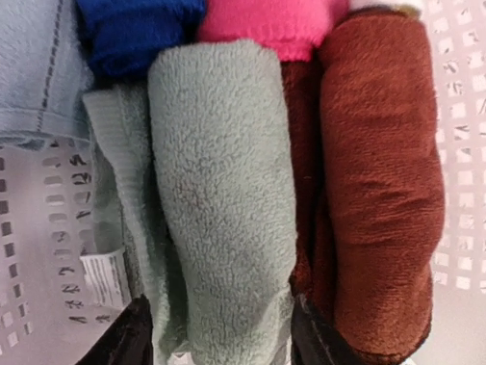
The answer for where the basket located at column 7, row 313 is vertically in the image relative to the sage green towel located at column 217, row 98 is down.
Looking at the image, the dark red-brown towel located at column 383, row 181 is positioned relative to the sage green towel located at column 217, row 98 in this vertical direction: down.
To reach the sage green towel located at column 217, row 98, the dark red-brown towel located at column 383, row 181 would have to move horizontally in the image, toward the left.
Horizontal move in the image needed to bring the dark red-brown towel located at column 383, row 181 to the basket located at column 7, row 313: left.
